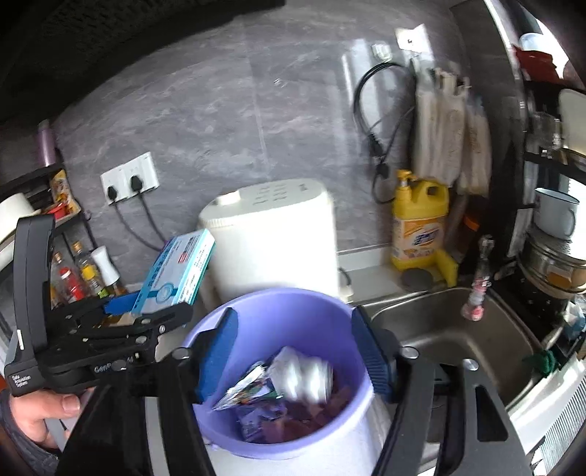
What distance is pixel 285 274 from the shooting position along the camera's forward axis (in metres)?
0.297

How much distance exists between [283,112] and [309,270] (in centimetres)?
32.8

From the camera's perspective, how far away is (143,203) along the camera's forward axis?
17.94 inches

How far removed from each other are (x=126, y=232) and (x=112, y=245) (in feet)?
0.257

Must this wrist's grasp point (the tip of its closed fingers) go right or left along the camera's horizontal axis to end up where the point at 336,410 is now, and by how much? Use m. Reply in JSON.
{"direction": "right", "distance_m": 0.045}

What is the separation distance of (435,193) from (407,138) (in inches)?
5.61

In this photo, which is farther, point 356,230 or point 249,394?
point 356,230

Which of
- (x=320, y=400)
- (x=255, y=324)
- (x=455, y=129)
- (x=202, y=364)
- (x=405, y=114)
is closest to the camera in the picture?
(x=202, y=364)

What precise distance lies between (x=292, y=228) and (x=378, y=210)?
32.2 cm

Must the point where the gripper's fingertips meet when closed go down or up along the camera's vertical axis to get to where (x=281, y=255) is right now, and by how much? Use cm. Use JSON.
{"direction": "up", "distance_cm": 3.2}

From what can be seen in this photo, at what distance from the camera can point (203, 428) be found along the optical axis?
12.3 centimetres

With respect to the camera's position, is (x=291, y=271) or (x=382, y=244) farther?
(x=382, y=244)

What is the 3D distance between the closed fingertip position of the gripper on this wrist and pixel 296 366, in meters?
0.149

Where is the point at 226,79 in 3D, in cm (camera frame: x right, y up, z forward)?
(-13.9, 35.8, 35.3)

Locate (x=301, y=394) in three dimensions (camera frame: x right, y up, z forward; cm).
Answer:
(1.0, -15.5, 20.9)

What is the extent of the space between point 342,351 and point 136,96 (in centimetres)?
64.8

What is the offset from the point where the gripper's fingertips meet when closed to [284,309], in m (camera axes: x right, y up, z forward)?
(-0.011, -0.037, 0.147)

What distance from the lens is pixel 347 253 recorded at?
55.1cm

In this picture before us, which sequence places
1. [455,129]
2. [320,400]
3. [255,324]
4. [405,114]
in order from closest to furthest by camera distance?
[320,400] < [255,324] < [455,129] < [405,114]

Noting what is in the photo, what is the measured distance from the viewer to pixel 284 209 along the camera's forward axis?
10.48 inches

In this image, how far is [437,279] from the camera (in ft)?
1.490

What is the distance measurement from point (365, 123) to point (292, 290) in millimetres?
387

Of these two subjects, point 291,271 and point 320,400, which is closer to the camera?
point 320,400

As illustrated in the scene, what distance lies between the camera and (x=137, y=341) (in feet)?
0.322

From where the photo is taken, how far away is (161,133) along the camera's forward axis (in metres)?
0.389

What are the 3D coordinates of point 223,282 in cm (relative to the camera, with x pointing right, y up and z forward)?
(-10.0, -4.4, 31.3)

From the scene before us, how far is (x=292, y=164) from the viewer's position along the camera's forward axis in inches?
17.85
